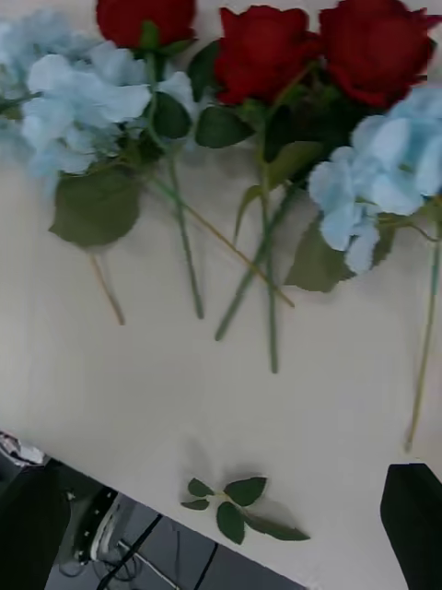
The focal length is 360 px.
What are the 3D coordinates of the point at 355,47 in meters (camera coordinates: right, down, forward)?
(0.093, -0.165, 0.238)

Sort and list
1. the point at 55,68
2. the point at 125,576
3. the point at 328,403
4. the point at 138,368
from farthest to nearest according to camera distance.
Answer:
the point at 125,576
the point at 138,368
the point at 328,403
the point at 55,68

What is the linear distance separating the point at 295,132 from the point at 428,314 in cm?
19.4

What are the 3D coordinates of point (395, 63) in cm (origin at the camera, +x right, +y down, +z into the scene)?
(11.9, -15.5, 23.7)

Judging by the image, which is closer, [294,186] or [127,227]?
[294,186]

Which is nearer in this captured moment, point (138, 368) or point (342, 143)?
point (342, 143)

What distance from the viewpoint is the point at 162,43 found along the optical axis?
0.296m

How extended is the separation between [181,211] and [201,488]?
1.039 feet

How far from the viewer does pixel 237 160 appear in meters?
0.341

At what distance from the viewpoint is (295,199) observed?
330 millimetres

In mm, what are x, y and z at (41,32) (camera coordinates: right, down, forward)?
(-147, -222, 302)

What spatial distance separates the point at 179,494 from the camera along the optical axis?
0.448 m

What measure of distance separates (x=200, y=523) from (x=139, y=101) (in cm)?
46.2

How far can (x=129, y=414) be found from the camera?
0.448 meters

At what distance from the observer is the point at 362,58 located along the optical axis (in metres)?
0.239

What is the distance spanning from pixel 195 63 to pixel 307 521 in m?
0.472

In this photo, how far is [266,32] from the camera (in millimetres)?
255

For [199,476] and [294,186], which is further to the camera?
[199,476]

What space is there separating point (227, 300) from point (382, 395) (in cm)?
17.3

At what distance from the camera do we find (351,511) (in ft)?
1.222

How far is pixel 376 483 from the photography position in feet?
1.173

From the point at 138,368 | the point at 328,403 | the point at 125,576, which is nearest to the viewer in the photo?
the point at 328,403
